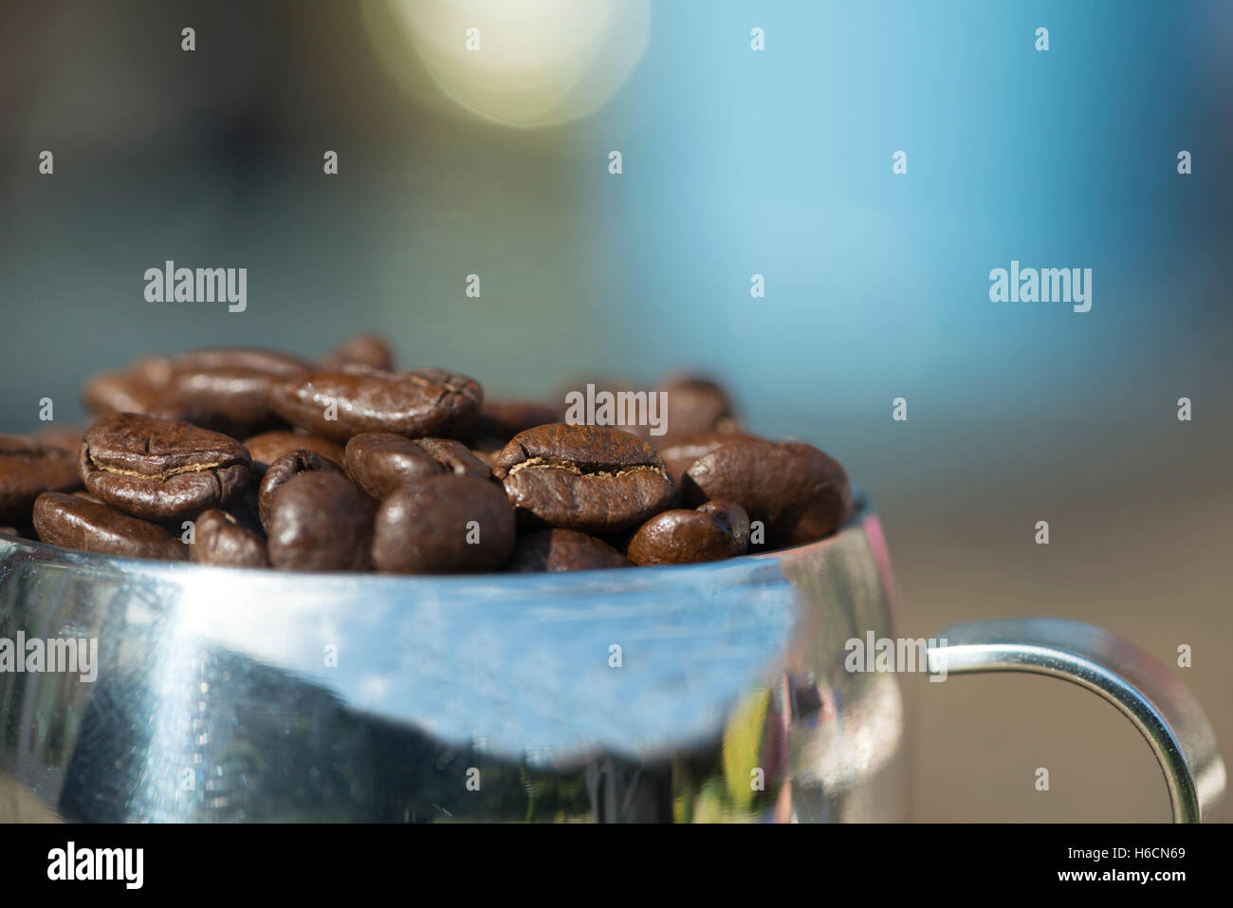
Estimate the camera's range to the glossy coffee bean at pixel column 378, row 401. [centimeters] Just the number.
9.1
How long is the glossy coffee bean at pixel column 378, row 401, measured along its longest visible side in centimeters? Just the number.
1.3
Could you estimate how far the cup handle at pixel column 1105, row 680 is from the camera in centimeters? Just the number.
8.1
